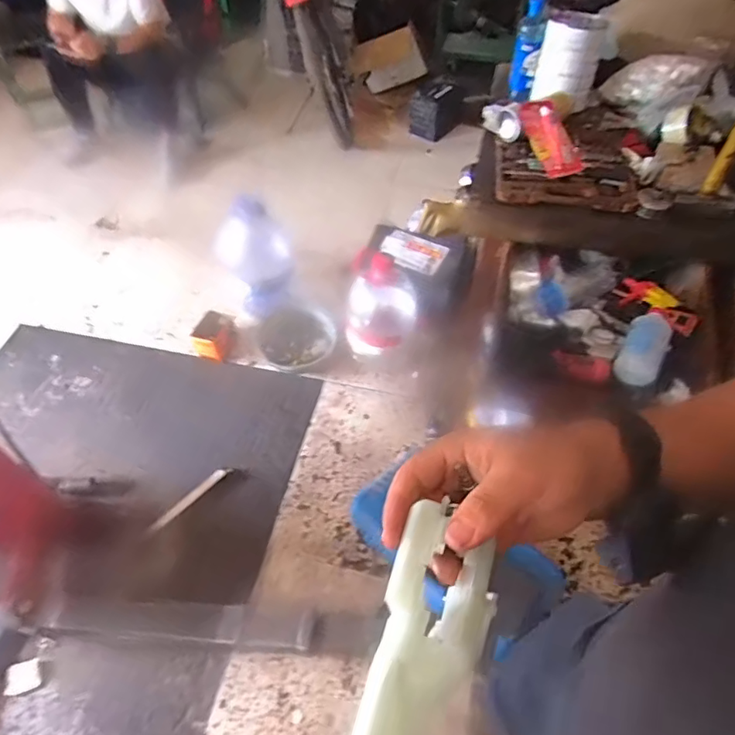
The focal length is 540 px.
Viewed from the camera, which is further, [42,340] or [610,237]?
[42,340]

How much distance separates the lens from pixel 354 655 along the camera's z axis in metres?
1.344

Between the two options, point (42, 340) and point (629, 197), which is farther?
point (42, 340)

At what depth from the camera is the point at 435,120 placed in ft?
8.320

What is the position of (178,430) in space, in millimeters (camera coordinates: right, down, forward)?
(-576, 192, 1643)

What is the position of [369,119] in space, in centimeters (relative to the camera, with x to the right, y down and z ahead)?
(0.9, -119.7, 260.7)

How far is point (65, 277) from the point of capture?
2.014 m

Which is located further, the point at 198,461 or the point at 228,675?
the point at 198,461

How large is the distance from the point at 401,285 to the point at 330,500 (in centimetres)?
69.6

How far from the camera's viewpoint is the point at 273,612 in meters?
1.340

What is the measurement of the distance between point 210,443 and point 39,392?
0.651 metres

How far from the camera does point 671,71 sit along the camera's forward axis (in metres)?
1.124

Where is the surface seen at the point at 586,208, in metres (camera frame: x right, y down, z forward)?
(0.423, -0.308, 1.046)

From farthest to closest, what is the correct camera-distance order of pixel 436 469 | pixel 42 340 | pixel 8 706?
pixel 42 340 > pixel 8 706 > pixel 436 469

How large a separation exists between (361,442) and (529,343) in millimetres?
796

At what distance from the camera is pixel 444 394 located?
1.853 metres

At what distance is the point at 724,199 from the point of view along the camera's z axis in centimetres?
102.6

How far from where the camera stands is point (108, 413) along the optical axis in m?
1.723

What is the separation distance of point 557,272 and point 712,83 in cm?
48.4

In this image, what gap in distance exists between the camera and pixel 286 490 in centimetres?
162.1

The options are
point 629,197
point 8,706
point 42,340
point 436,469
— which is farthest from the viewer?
point 42,340

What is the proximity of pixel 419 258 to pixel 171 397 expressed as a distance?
0.915 m

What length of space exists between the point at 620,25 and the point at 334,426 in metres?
1.283
